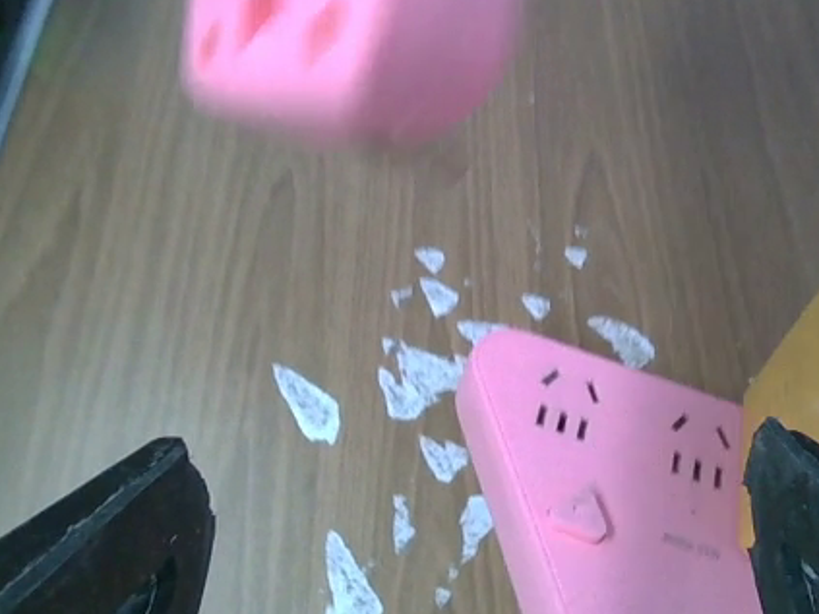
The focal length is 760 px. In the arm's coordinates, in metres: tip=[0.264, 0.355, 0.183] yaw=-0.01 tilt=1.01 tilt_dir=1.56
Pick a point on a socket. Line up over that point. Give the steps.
Socket: pixel (608, 465)
Going straight down, the gripper lands at: (482, 600)
Offset right in the picture: about 0.037 m
Offset up in the picture: about 0.031 m
Picture right, in the arm's axes = (cos(yaw), sin(yaw)) = (cos(-0.01), sin(-0.01)) = (1.000, -0.010)
Picture up, in the arm's axes = (-sin(yaw), cos(yaw)) = (0.010, 1.000)
Move = offset right * picture right + offset up * picture up = 0.037 * (1.000, -0.010) + 0.031 * (0.010, 1.000) = (0.037, 0.031) m
Target = tip + move = (0.264, 0.355) + (0.037, 0.031) = (0.301, 0.386) m
Distance to move = sqrt(0.037^2 + 0.031^2) = 0.048 m
Already lined up (within 0.02 m)? 0.048 >= 0.02, so no
